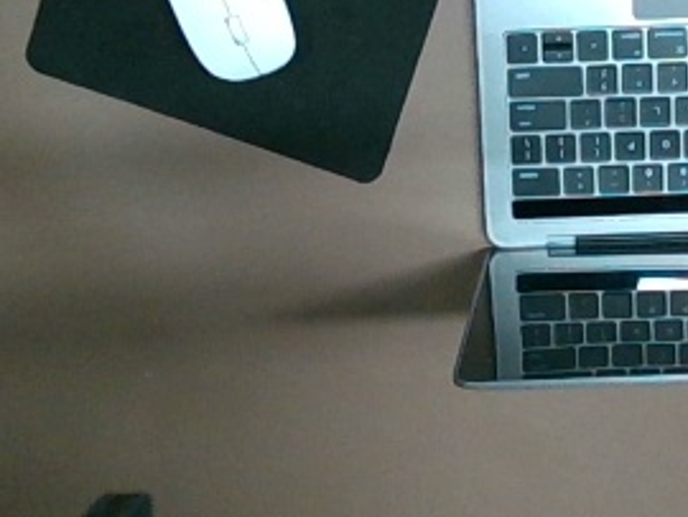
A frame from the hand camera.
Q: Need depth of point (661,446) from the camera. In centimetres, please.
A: 57.0 cm
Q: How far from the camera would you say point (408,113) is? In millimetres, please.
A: 541 mm
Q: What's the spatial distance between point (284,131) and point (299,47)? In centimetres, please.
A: 4.8 cm
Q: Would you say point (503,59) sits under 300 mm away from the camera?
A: no
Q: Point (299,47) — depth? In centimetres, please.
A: 54.2 cm
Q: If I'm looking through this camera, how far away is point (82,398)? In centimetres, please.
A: 62.9 cm
